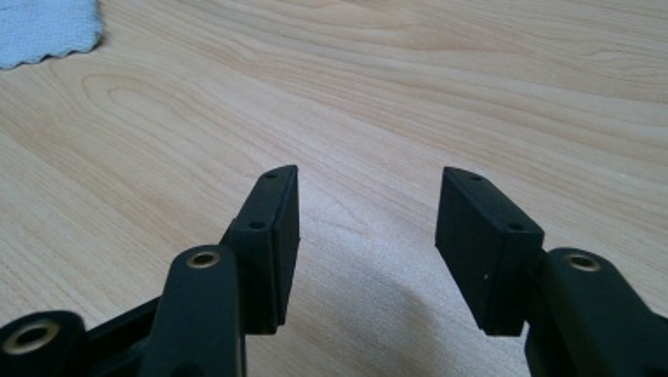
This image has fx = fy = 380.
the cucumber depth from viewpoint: Can't see any cucumber
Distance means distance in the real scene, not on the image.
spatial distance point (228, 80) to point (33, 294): 12 cm
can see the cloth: Yes
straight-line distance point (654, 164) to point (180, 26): 25 cm
